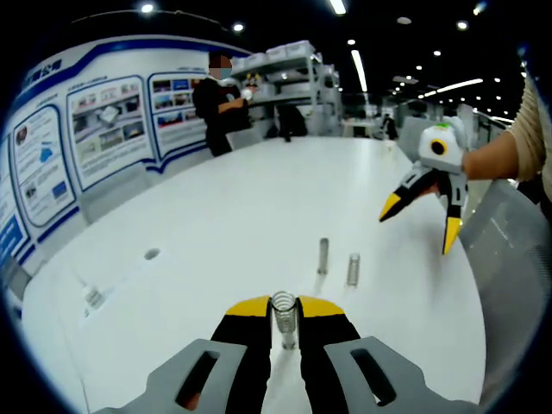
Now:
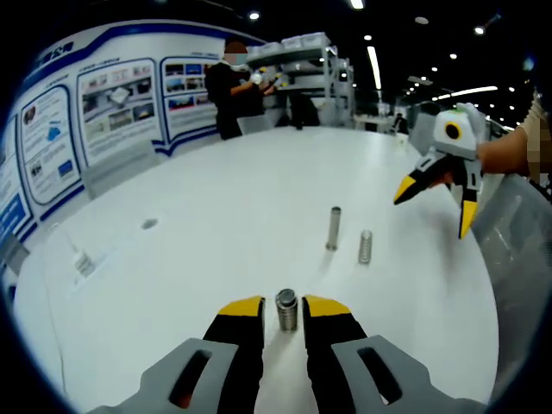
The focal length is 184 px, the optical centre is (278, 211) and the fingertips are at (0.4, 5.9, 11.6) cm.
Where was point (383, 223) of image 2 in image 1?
[370, 241]
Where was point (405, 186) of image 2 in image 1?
[390, 204]
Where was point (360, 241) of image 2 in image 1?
[349, 263]
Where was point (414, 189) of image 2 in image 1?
[399, 206]
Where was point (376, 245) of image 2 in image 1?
[364, 265]
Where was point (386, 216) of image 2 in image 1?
[373, 232]
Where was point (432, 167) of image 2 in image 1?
[417, 183]
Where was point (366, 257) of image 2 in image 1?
[354, 279]
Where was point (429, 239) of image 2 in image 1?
[417, 251]
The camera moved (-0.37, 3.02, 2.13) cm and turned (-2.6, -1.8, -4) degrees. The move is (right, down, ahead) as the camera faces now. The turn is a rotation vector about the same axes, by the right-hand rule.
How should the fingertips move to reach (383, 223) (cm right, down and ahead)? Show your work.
Same point in image 1: (370, 241)
Lens distortion: too large to triangulate
Depth by eye ~ 26.1 cm
Right of the camera ~ 16.8 cm
Down from the camera ~ 2.0 cm
From the fingertips = (right, down, depth) - fingertips = (16.8, 2.0, 26.1) - (0.4, 5.9, 11.6) = (16.4, -3.9, 14.5) cm
Between the fingers? no
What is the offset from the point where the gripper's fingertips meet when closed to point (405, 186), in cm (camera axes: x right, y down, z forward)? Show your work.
Same point in image 1: (390, 204)
Lens distortion: too large to triangulate
Depth by eye ~ 20.8 cm
Right of the camera ~ 17.5 cm
Down from the camera ~ -3.4 cm
From the fingertips = (right, down, depth) - fingertips = (17.5, -3.4, 20.8) - (0.4, 5.9, 11.6) = (17.1, -9.3, 9.2) cm
Between the fingers? no
